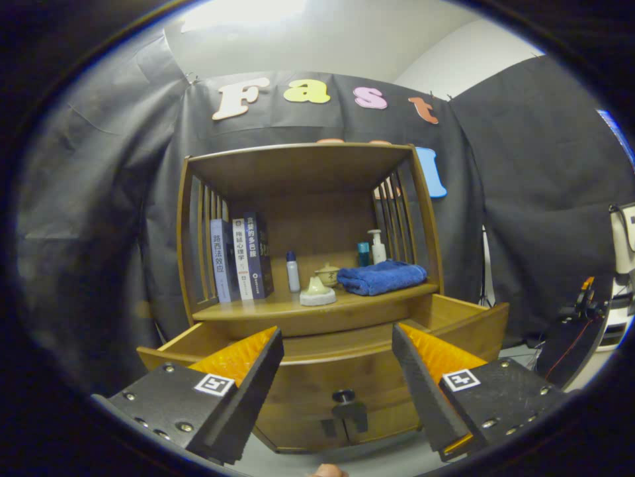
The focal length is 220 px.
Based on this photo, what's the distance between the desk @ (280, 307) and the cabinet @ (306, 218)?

approx. 42.8 centimeters

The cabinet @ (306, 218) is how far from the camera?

approx. 78.4 centimeters

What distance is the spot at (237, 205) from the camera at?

approx. 76.5 centimeters

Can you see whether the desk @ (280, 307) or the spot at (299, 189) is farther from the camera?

the spot at (299, 189)

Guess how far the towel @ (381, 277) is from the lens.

approx. 44.8 centimeters

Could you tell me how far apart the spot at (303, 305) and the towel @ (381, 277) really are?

approx. 18.1 centimeters

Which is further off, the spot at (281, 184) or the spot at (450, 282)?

the spot at (450, 282)

